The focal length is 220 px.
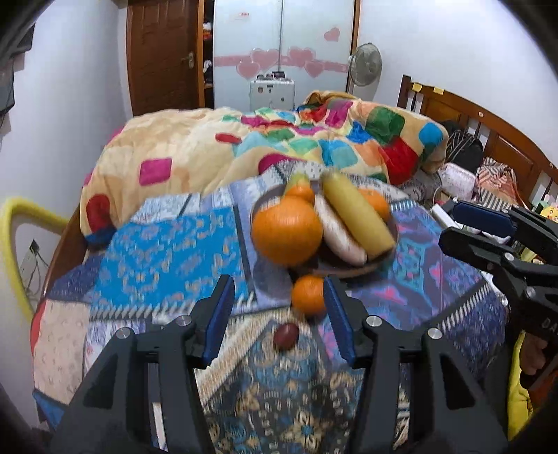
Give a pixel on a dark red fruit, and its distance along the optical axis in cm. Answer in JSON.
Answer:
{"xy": [286, 336], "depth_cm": 15.9}

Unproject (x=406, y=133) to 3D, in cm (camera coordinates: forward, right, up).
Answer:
(56.7, 41.6, 30.0)

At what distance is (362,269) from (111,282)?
29.2 centimetres

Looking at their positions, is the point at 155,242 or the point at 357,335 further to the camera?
the point at 155,242

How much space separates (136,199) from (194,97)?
2.19 metres

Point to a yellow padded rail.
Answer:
(6, 240)

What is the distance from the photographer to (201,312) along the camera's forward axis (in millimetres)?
81

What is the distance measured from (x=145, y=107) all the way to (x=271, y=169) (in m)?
2.48

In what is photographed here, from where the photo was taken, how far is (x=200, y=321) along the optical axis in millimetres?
75

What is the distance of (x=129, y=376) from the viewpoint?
0.140ft

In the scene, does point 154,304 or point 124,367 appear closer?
point 124,367

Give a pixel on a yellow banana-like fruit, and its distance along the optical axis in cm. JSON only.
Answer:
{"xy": [355, 213], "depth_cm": 21.5}

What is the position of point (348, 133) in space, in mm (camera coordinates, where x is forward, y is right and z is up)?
(757, 268, 357)

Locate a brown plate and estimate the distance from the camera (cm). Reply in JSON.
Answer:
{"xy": [352, 269], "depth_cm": 20.9}

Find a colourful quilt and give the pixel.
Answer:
(279, 146)

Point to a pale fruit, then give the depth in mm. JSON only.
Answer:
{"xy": [340, 232], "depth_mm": 207}

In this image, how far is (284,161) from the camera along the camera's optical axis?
0.46 metres

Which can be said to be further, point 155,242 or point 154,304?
point 155,242

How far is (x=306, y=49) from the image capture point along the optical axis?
59.95 inches

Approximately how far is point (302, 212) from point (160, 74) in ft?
8.67

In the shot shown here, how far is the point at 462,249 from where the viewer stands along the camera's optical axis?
91 mm

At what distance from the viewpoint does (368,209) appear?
21.5cm

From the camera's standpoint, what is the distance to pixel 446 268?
0.734ft
